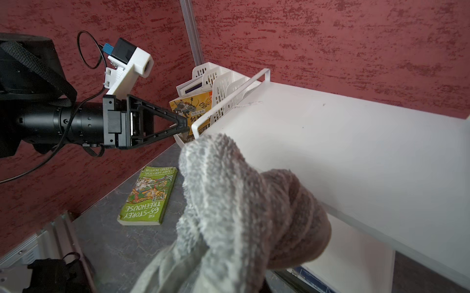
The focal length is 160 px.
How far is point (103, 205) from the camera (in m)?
0.59
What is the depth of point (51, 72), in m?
0.19
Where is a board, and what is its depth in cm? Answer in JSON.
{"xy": [356, 139], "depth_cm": 20.3}
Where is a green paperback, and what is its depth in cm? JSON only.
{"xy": [147, 198], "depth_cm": 55.9}
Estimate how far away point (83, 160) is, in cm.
58.0
